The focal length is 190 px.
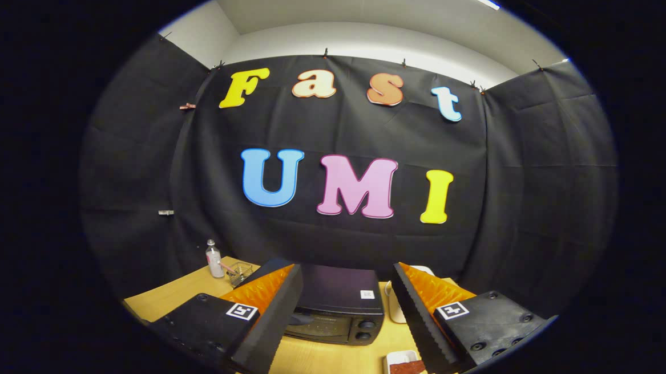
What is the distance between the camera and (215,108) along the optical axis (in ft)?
2.939

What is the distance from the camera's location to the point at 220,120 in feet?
2.927

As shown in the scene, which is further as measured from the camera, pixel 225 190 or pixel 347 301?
pixel 225 190

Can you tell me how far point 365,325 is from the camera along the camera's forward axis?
24.7cm

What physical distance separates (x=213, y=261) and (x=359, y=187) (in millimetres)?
720

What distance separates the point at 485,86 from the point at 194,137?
206.3 centimetres

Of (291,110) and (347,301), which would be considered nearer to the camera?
(347,301)

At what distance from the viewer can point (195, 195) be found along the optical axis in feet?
2.802

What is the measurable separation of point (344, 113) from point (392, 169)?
1.306ft

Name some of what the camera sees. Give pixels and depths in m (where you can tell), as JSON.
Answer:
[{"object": "wooden bench", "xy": [313, 365]}, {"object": "wire basket", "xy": [239, 272]}, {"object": "small clear bottle", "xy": [214, 259]}, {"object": "wooden table", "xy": [165, 299]}, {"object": "dish", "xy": [400, 359]}, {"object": "black box-shaped toaster oven", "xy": [336, 308], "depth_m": 0.283}]

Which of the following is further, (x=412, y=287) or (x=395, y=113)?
(x=395, y=113)

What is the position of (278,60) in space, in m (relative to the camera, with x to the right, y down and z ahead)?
(-0.374, -0.940, 0.908)

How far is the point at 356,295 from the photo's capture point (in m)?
0.331

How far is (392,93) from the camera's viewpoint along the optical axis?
0.856 m

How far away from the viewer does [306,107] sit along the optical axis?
879 mm

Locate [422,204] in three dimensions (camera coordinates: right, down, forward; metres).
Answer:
(0.426, 0.098, 0.817)

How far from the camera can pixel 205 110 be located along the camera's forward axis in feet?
2.927

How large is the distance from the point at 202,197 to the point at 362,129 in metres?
0.946
